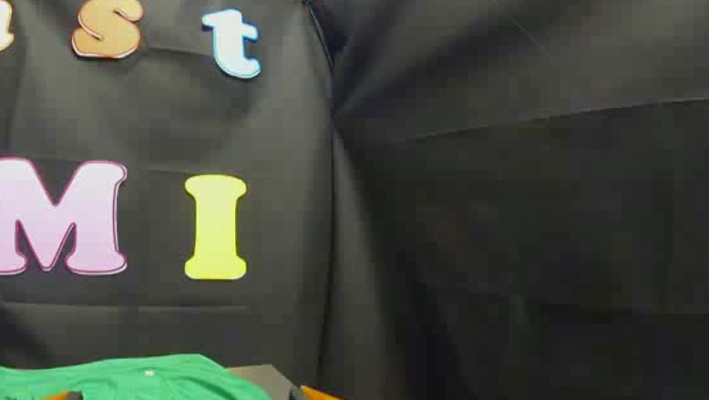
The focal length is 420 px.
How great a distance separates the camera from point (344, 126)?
46.48 inches

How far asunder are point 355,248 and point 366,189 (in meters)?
0.183

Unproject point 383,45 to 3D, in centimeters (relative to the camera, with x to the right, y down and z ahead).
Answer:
(10.2, -43.7, 100.8)

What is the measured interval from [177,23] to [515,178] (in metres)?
0.981

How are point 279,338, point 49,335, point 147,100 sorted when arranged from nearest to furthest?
point 49,335 → point 147,100 → point 279,338

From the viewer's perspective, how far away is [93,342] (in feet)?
2.551

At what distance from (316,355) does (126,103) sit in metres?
0.943

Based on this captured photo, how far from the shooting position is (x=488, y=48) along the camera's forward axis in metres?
0.755

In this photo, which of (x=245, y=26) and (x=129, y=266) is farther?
(x=245, y=26)

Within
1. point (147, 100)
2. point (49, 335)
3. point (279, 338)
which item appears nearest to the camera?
point (49, 335)

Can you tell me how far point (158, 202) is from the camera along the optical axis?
3.110 feet

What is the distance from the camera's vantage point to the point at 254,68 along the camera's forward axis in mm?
1159

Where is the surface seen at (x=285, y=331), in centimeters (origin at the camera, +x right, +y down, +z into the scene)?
(-16.9, 40.4, 108.0)

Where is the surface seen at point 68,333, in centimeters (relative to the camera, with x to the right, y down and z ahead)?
(-62.4, 35.4, 74.4)

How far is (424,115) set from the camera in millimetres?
934

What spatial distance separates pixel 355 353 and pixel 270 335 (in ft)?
0.778

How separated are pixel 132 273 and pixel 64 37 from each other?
0.744m

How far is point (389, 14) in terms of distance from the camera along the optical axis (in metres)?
0.965

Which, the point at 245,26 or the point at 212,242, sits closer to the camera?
the point at 212,242

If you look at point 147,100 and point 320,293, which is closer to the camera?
point 147,100

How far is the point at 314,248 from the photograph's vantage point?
1164mm

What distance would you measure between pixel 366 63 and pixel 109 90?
0.675 metres

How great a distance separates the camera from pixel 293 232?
1140 millimetres
